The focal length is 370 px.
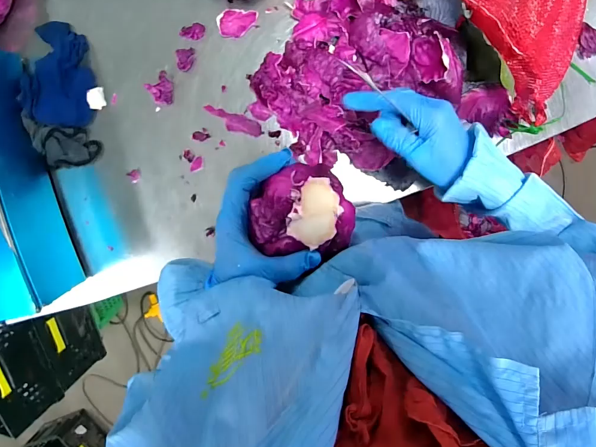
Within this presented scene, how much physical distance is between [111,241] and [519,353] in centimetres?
62.8

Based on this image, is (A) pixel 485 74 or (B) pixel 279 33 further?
(B) pixel 279 33

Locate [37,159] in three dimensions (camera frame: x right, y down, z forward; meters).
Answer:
(-0.471, -0.108, 0.540)

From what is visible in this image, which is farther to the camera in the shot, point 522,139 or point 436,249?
point 522,139

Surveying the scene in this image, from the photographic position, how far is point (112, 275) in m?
0.611

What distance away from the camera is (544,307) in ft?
0.674

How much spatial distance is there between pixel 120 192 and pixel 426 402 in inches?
22.69

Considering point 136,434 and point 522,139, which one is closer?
point 136,434

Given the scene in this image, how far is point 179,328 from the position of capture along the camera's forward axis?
0.353 m

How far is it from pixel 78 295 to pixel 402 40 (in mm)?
709

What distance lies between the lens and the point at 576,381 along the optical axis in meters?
0.160

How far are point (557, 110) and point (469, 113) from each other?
0.191 m

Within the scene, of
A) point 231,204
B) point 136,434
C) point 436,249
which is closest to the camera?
point 136,434

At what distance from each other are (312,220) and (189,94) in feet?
1.172

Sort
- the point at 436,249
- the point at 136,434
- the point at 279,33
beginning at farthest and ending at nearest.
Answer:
the point at 279,33, the point at 436,249, the point at 136,434

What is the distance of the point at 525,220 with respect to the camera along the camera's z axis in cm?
31.8

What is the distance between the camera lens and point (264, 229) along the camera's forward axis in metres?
0.325

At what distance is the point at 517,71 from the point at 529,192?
0.716ft

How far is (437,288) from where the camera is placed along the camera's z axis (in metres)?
0.247

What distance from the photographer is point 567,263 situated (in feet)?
0.697

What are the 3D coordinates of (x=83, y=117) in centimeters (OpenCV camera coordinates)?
(-37.5, -18.1, 54.5)

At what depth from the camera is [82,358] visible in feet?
3.406

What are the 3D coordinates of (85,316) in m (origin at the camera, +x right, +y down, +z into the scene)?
(-0.743, 0.345, 1.120)
